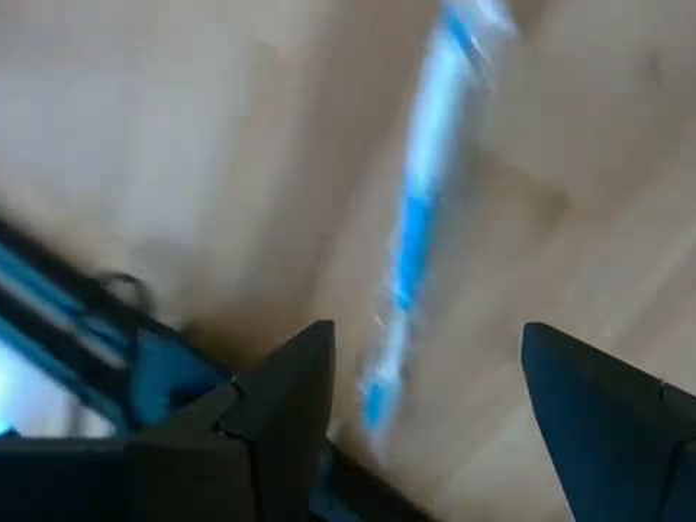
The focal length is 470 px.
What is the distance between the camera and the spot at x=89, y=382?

29 cm.

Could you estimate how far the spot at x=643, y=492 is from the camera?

6 cm.

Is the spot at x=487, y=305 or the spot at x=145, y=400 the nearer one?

The spot at x=487, y=305.

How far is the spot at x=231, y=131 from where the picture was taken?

22 cm.

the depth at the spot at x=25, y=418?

35 cm.

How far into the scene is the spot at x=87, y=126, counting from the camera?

25 cm.

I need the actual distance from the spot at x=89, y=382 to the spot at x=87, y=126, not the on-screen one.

15 cm.

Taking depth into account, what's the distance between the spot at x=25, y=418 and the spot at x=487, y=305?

34 cm.

